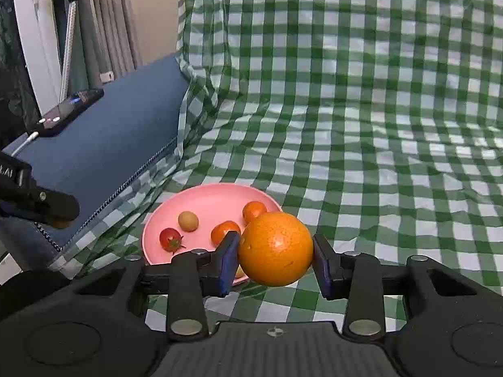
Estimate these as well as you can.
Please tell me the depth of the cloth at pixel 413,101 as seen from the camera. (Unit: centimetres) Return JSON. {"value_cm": 65.7}
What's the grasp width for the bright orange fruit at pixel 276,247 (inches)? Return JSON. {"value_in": 1.2}
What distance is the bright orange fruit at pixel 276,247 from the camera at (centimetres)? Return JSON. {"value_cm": 11.7}
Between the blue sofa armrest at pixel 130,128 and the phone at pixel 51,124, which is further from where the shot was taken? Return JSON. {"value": "blue sofa armrest"}
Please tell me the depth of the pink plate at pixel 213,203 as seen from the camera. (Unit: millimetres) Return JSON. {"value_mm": 463}
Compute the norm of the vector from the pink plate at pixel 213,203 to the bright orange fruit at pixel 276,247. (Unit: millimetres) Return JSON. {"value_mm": 360}
